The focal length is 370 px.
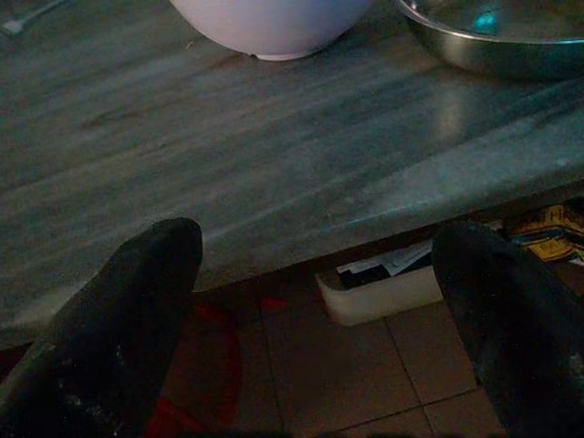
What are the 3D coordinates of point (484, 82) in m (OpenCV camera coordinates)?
(0.089, -0.065, 0.172)

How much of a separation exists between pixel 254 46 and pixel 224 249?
117 millimetres

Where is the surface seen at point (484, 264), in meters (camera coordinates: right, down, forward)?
(0.039, 0.009, 0.077)

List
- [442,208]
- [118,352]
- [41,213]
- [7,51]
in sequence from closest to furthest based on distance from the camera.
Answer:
[118,352]
[442,208]
[41,213]
[7,51]

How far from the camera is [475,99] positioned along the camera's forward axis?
0.166 m

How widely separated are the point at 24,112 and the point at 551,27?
0.307 m

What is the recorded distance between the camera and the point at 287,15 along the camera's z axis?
0.172 m

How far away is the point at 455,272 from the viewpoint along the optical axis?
8.8 centimetres

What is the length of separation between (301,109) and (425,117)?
0.193 feet

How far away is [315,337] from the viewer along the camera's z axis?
798 mm

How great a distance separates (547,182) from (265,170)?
4.33 inches

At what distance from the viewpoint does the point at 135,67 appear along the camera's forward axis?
0.243 metres

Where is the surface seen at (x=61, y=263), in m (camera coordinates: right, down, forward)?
(-0.097, 0.018, 0.153)

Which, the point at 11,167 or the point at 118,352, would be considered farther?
the point at 11,167

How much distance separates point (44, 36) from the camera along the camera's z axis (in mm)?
303

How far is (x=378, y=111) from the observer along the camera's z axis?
0.172 meters

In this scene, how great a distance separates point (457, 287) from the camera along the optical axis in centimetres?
8.7

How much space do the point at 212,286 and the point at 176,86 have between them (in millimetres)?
135

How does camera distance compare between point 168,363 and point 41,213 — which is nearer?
point 168,363

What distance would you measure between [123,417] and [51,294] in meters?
0.106

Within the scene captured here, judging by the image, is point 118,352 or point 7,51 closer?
point 118,352

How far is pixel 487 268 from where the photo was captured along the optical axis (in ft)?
0.246

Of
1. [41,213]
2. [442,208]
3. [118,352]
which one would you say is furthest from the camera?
[41,213]
